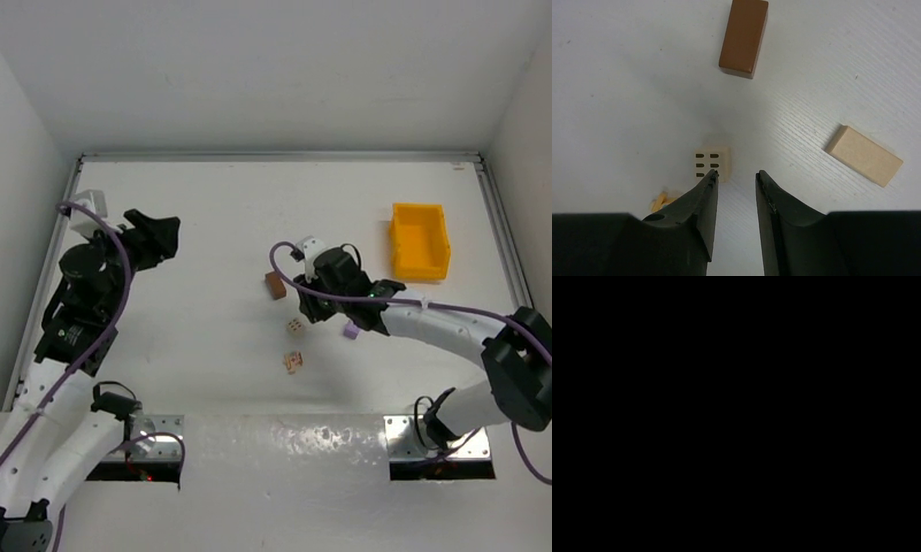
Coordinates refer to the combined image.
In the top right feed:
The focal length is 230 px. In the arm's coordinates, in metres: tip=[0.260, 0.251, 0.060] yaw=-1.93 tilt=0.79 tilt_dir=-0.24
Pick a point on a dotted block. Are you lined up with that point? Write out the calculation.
Dotted block: pixel (712, 163)
Where the gripper would land, going straight down: (745, 159)
Offset right in the picture ≈ -0.027 m
Offset up in the picture ≈ 0.001 m
Picture right, in the arm's axes = (cos(yaw), sin(yaw)) = (cos(-1.93), sin(-1.93)) = (-0.352, -0.936)
Picture up, in the arm's axes = (-sin(yaw), cos(yaw)) = (0.936, -0.352)
Move = offset right × picture right + offset up × picture up = -0.027 × (-0.352, -0.936) + 0.001 × (0.936, -0.352) = (0.010, 0.025) m
New position = tip + move = (0.260, 0.251) + (0.010, 0.025) = (0.270, 0.276) m
Length of the move = √(0.010² + 0.025²) = 0.027 m
Lined up (within 0.02 m)? 0.027 ≥ 0.02, so no
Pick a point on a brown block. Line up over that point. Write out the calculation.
Brown block: pixel (743, 37)
Where the gripper would land, going straight down: (745, 159)
Offset right in the picture ≈ 0.001 m
Offset up in the picture ≈ 0.104 m
Picture right, in the arm's axes = (cos(yaw), sin(yaw)) = (cos(-1.93), sin(-1.93)) = (-0.352, -0.936)
Picture up, in the arm's axes = (-sin(yaw), cos(yaw)) = (0.936, -0.352)
Move = offset right × picture right + offset up × picture up = 0.001 × (-0.352, -0.936) + 0.104 × (0.936, -0.352) = (0.097, -0.038) m
New position = tip + move = (0.260, 0.251) + (0.097, -0.038) = (0.357, 0.213) m
Length of the move = √(0.097² + (-0.038)²) = 0.104 m
Lined up before moving (within 0.02 m)? 0.104 ≥ 0.02, so no
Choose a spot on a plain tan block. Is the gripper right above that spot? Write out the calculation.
Plain tan block: pixel (863, 156)
Where the gripper would land, going straight down: (745, 159)
Offset right in the picture ≈ 0.104 m
Offset up in the picture ≈ 0.005 m
Picture right, in the arm's axes = (cos(yaw), sin(yaw)) = (cos(-1.93), sin(-1.93)) = (-0.352, -0.936)
Picture up, in the arm's axes = (-sin(yaw), cos(yaw)) = (0.936, -0.352)
Move = offset right × picture right + offset up × picture up = 0.104 × (-0.352, -0.936) + 0.005 × (0.936, -0.352) = (-0.032, -0.099) m
New position = tip + move = (0.260, 0.251) + (-0.032, -0.099) = (0.228, 0.152) m
Length of the move = √((-0.032)² + (-0.099)²) = 0.104 m
Lined up (within 0.02 m)? 0.104 ≥ 0.02, so no
